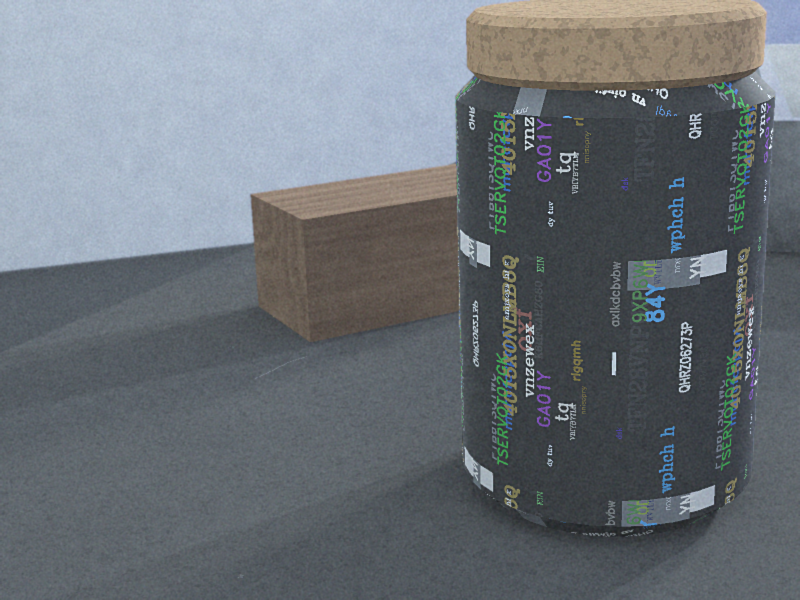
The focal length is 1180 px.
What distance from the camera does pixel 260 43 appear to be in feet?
12.854

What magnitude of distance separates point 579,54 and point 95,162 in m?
3.786

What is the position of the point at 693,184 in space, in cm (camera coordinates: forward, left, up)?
(25.0, -6.2, 2.5)

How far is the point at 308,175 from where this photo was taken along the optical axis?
4098 millimetres

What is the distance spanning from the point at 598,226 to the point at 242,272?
0.276 metres

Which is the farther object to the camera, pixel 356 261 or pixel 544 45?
pixel 356 261

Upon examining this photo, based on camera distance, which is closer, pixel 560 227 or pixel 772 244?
pixel 560 227

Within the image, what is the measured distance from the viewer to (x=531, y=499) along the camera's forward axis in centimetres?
28.0

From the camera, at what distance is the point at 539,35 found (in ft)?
0.815

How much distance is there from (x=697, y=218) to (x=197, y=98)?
378.3cm

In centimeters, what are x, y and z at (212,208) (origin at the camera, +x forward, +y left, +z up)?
(402.7, 64.1, 31.3)

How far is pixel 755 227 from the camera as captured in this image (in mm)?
266

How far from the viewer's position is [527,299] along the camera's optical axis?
0.265 m

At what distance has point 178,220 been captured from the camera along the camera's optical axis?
13.135 feet

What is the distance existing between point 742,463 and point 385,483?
0.091m

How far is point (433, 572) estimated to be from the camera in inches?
10.58
